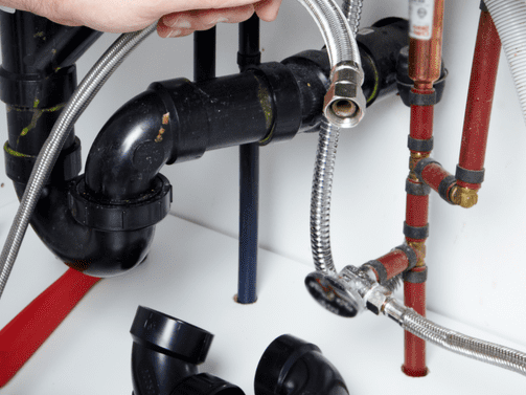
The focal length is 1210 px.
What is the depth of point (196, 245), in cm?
106.6
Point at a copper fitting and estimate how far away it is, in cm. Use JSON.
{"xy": [426, 23], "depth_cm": 80.4}
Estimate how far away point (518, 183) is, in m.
0.875
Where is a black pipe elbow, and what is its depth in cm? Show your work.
Location: (185, 132)
Opposite edges: (35, 229), (407, 23)
Span in the image = sqrt((407 - 35)**2 + (229 - 23)**2) = 425 px
Physical span ~ 28.8 cm
Distance = focal length * physical span / span in the image = 1210 * 28.8 / 425 = 82.0 cm
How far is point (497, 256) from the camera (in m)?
0.902
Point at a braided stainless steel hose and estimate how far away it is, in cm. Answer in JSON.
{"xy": [336, 43], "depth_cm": 60.9}
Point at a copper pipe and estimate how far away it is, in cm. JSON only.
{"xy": [420, 138], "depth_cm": 83.1}
